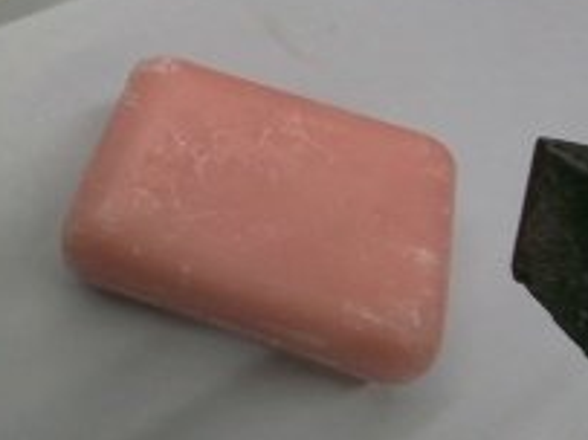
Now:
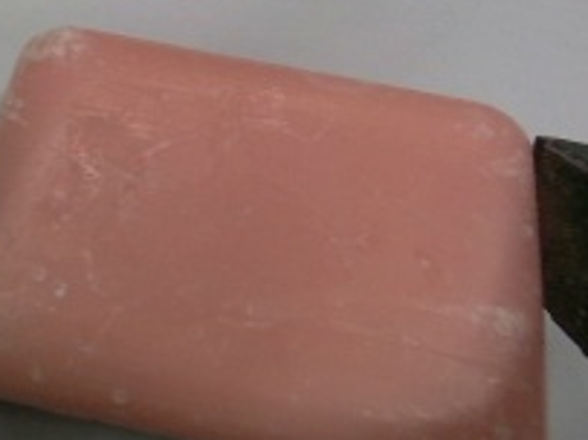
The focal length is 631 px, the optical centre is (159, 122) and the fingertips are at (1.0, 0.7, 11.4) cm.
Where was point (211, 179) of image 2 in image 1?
[246, 155]
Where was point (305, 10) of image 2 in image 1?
[310, 68]
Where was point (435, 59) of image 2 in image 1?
[399, 107]
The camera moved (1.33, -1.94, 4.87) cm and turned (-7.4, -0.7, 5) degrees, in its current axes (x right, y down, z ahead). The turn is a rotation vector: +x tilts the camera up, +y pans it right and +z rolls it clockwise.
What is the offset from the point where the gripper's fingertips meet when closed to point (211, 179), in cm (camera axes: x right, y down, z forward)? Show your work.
Same point in image 1: (246, 155)
Lens distortion: small
Without the rotation = (246, 155) rotated by (7.4, 0.7, -5) degrees = (253, 65)
Shift in y = 65 - 179 = -114 px
Pixels from centre = 65 - 122 = -57 px
Depth = (focal length * move down - pixels from centre * move ahead) / shift = (631 * (-1.94) - (-57) * 4.87) / (-114) = (-1224.14 - (-277.59)) / (-114) = -946.55 / (-114) = 8.3 cm
Right of the camera = (x - centre x) * depth / focal length = (211 - 159) * 8.3 / 631 = 0.7 cm
Down from the camera = (y - centre y) * depth / focal length = (179 - 122) * 8.3 / 631 = 0.7 cm
From the fingertips = (right, down, depth) - fingertips = (0.7, 0.7, 8.3) - (1.0, 0.7, 11.4) = (-0.3, 0.0, -3.1) cm
Is that point where the fingertips would close? maybe
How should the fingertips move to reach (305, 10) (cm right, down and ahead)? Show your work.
Same point in image 1: (310, 68)
Lens distortion: small
Without the rotation = (310, 68) rotated by (7.4, 0.7, -5) degrees = (312, -29)
Shift in y = -29 - 10 = -39 px
Pixels from centre = -29 - 122 = -151 px
Depth = (focal length * move down - pixels from centre * move ahead) / shift = (631 * (-1.94) - (-151) * 4.87) / (-39) = (-1224.14 - (-735.37)) / (-39) = -488.77 / (-39) = 12.5 cm
Right of the camera = (x - centre x) * depth / focal length = (305 - 159) * 12.5 / 631 = 2.9 cm
Down from the camera = (y - centre y) * depth / focal length = (10 - 122) * 12.5 / 631 = -2.2 cm
From the fingertips = (right, down, depth) - fingertips = (2.9, -2.2, 12.5) - (1.0, 0.7, 11.4) = (1.9, -2.9, 1.1) cm
Is that point where the fingertips would close? no
